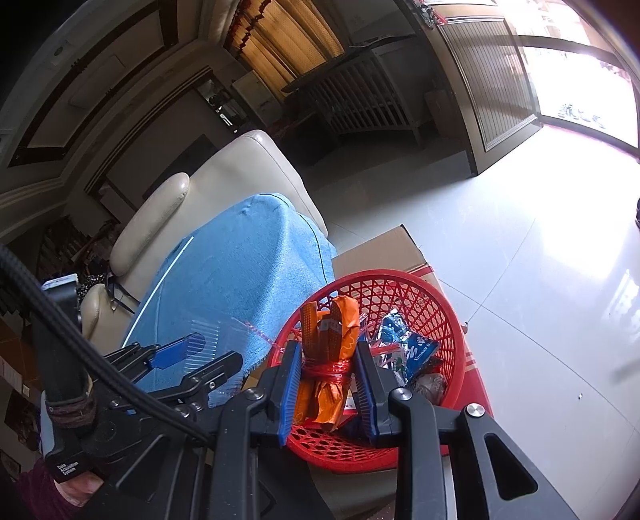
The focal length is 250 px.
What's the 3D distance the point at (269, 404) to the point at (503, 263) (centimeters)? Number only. 96.5
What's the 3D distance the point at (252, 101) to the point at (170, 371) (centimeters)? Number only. 478.6
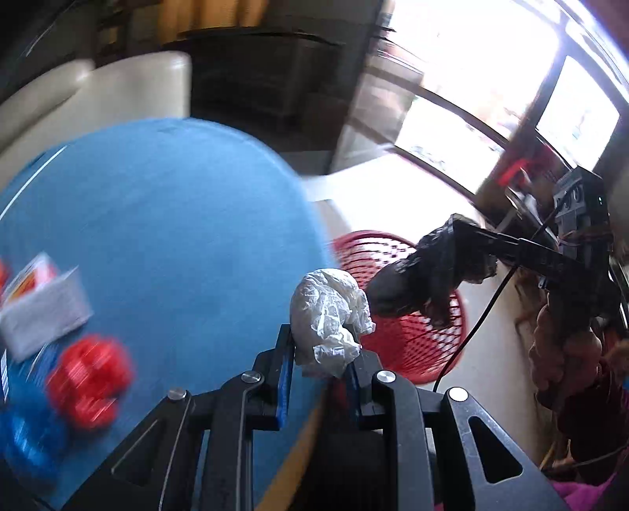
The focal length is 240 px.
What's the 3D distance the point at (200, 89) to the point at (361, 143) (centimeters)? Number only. 174.6
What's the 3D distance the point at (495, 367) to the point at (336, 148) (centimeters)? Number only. 151.6
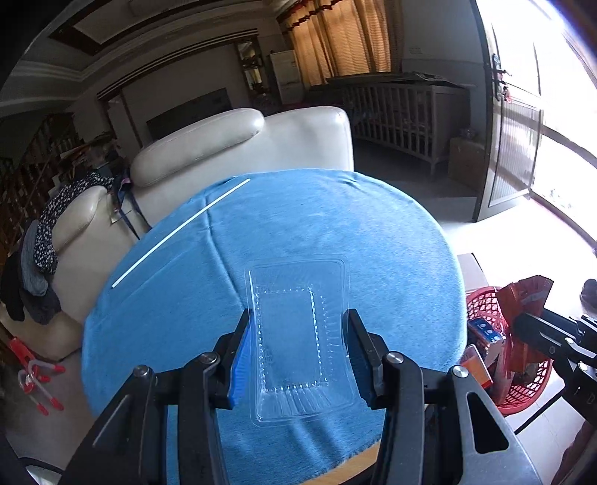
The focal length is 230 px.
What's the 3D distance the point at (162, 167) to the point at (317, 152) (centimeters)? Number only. 57.8
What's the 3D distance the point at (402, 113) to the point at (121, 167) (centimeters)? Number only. 382.7
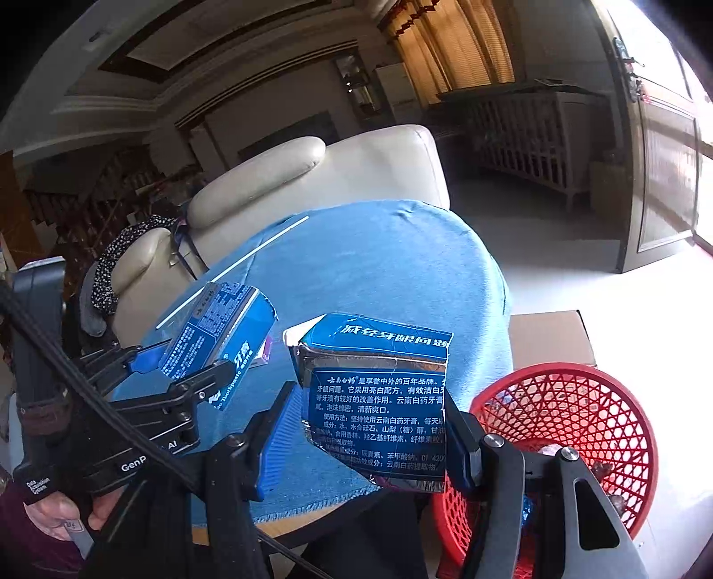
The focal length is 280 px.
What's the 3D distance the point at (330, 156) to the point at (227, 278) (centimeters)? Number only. 49.8
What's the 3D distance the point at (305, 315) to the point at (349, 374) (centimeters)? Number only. 29.5
